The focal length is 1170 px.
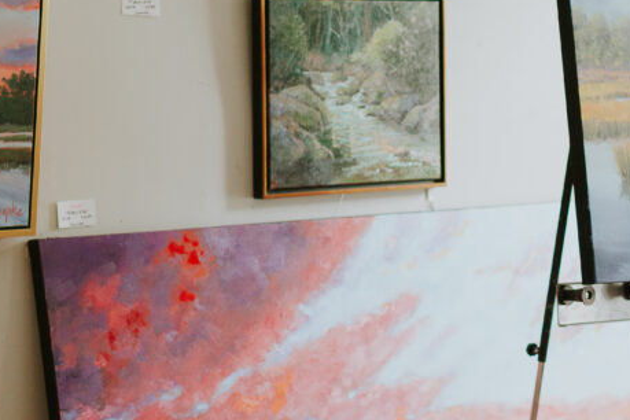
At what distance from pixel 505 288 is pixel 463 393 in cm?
25

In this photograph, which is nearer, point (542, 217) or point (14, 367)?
point (14, 367)

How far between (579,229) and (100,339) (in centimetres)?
90

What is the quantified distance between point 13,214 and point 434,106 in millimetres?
924

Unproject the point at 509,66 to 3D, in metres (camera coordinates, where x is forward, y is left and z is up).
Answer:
(2.70, -0.46, 0.34)

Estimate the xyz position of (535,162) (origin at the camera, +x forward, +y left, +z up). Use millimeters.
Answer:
(2745, -526, 112)

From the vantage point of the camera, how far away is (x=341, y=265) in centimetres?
246

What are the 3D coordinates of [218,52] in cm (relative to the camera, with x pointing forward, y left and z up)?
(235, 19, 31)

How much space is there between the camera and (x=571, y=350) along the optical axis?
279 centimetres

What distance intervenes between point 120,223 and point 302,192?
14.5 inches

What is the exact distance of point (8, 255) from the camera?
2183 mm

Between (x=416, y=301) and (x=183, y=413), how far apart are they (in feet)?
1.85

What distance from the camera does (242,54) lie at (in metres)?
2.37

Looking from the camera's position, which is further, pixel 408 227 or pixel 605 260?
pixel 408 227

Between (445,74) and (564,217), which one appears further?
(445,74)

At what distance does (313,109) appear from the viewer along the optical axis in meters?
2.40

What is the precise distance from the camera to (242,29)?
2.36m

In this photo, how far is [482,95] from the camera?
8.72 ft

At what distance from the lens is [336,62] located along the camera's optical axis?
241 centimetres

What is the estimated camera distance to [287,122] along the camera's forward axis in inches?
93.7

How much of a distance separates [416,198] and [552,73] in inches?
19.5
